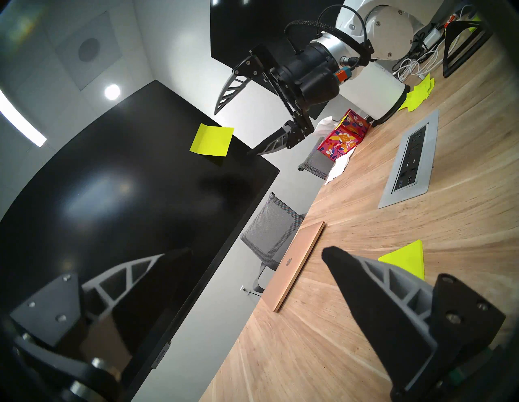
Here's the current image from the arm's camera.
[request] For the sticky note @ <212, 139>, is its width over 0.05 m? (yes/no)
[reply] Yes.
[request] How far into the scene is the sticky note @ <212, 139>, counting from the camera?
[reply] Around 40.1 cm.
